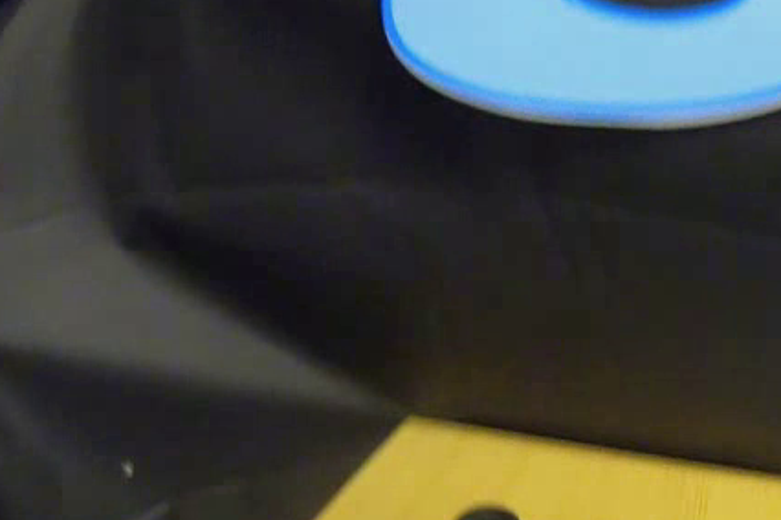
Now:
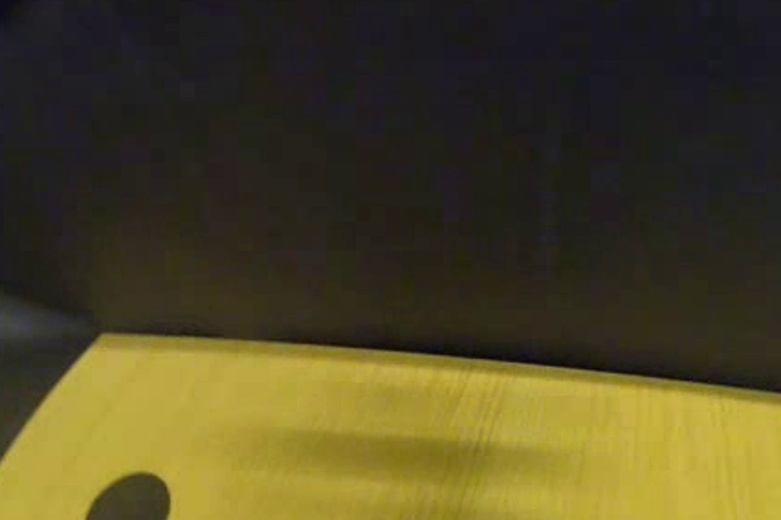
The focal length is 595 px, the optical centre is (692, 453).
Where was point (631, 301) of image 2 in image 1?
out of view
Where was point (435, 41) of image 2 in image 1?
[743, 317]
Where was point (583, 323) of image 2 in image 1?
[770, 445]
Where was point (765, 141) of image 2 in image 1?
out of view
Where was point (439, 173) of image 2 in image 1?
[727, 371]
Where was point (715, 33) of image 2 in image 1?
out of view
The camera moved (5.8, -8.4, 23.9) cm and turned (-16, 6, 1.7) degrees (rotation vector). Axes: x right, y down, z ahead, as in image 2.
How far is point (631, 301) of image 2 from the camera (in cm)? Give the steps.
Same point in image 1: out of view, so can't triangulate
Depth ≈ 22.9 cm
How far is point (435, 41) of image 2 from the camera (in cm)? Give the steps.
Same point in image 1: (743, 317)
Lens distortion: too large to triangulate
Depth ≈ 10.7 cm
